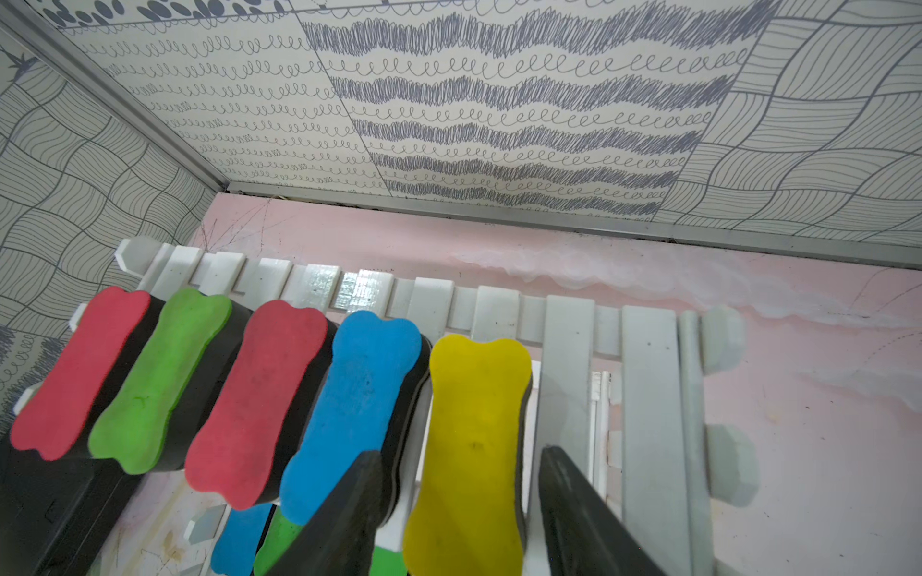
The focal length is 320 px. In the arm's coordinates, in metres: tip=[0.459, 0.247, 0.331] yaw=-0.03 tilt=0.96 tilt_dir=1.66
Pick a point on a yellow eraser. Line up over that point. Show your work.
Yellow eraser: pixel (479, 398)
Spot straight below the gripper: (462, 465)
Error right in the image ≈ 0.005 m
Error up in the image ≈ 0.018 m
Image right, in the arm's axes = (cos(yaw), sin(yaw)) = (cos(-0.03), sin(-0.03)) = (1.000, -0.030)
Image up, in the arm's axes = (-sin(yaw), cos(yaw)) = (0.030, 1.000)
Move = error right · image right + error up · image up = 0.005 · (1.000, -0.030) + 0.018 · (0.030, 1.000) = (0.006, 0.018) m
Goal = tip + move = (0.459, 0.247) + (0.006, 0.018) = (0.465, 0.265) m
Length of the move = √(0.006² + 0.018²) = 0.019 m
Lined up before moving (within 0.02 m)? 0.019 < 0.02, so yes
